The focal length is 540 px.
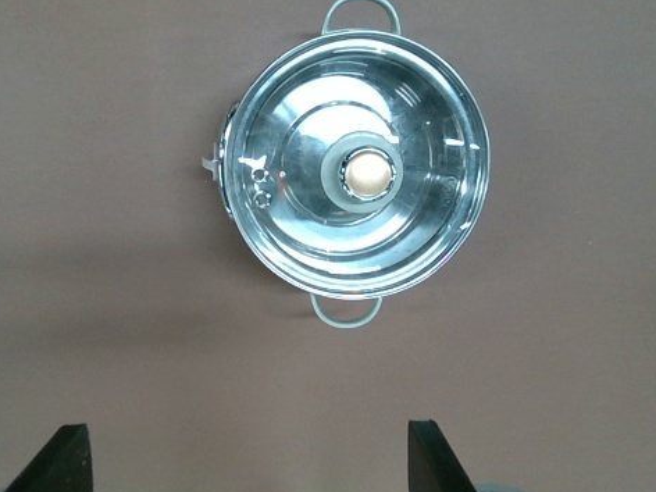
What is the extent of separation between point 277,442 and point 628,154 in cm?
54.3

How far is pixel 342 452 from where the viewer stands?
26.91 inches

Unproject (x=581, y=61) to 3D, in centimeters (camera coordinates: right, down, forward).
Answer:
(28.5, -20.8, 62.2)

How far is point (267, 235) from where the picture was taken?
51.1 cm

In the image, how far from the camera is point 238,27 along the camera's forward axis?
1.875ft

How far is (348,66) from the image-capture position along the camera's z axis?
20.42 inches

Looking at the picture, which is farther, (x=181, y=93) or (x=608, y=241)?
(x=608, y=241)

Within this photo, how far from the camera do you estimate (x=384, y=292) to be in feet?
1.675

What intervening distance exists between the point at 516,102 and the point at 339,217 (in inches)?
9.78

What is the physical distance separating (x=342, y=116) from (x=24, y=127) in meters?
0.350

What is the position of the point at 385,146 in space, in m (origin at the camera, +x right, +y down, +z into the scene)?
(0.047, -0.082, 0.448)

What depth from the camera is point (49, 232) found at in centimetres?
59.0

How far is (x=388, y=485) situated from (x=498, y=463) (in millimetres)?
144

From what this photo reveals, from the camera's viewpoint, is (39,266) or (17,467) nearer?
(39,266)

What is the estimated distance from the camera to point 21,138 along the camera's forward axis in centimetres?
56.7

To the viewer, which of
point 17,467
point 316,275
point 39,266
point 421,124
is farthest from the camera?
point 17,467

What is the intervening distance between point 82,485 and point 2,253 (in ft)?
1.791

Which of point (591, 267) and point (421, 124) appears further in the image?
point (591, 267)

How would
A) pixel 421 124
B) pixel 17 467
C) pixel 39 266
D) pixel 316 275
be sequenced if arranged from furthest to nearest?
pixel 17 467
pixel 39 266
pixel 421 124
pixel 316 275

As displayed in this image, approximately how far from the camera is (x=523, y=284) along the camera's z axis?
66.7 centimetres

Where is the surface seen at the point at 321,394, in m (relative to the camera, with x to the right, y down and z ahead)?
(-0.009, 0.182, 0.665)

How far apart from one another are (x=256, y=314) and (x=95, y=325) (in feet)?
0.627

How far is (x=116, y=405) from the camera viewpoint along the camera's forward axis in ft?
2.094
